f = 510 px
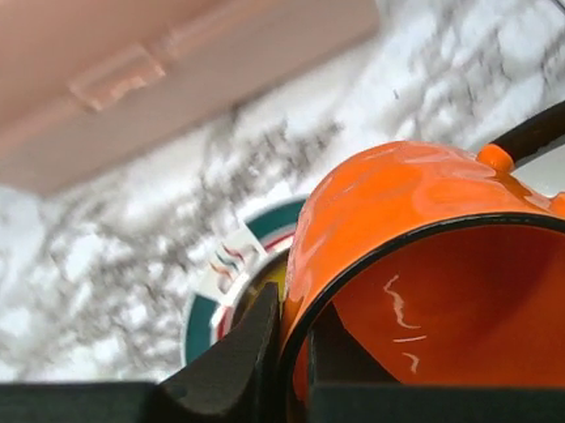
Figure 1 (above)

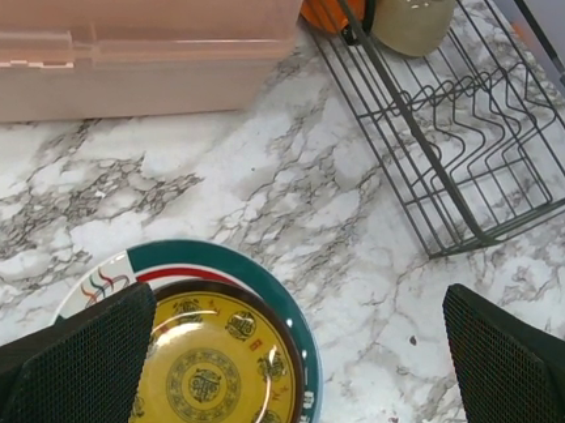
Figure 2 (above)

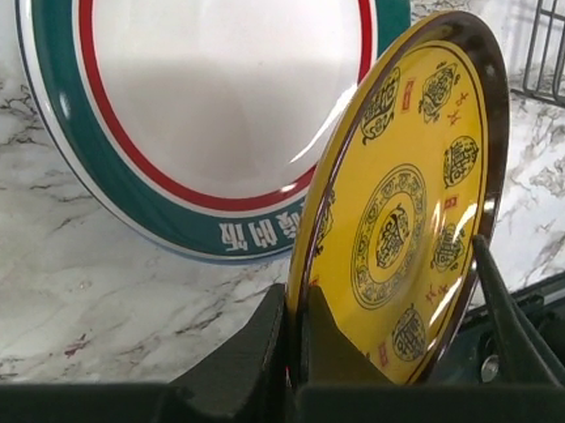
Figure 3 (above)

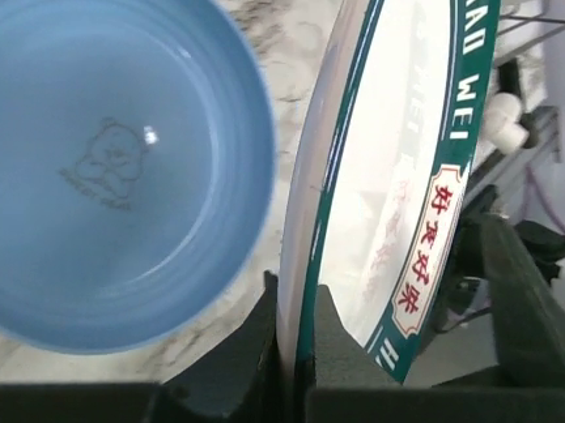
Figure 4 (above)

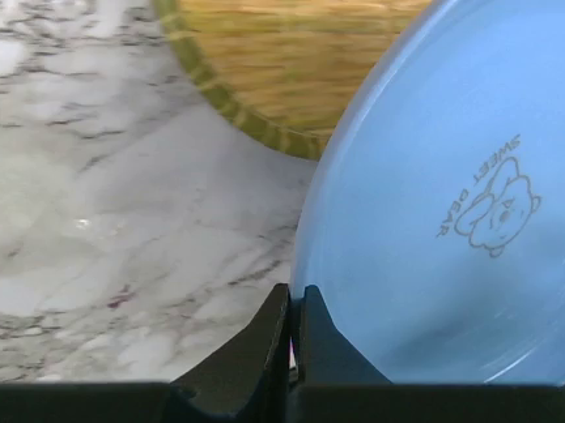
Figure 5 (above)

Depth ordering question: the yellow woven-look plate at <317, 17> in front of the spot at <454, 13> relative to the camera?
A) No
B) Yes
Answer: A
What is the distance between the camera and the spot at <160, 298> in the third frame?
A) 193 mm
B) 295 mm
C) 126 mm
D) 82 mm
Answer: B
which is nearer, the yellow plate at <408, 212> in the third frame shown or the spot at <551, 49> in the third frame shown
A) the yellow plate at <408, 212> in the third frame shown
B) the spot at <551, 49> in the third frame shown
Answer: A
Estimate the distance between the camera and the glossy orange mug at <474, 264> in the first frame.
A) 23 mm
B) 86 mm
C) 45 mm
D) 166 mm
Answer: D
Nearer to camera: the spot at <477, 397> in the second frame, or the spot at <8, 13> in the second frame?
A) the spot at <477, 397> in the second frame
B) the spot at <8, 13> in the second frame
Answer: A
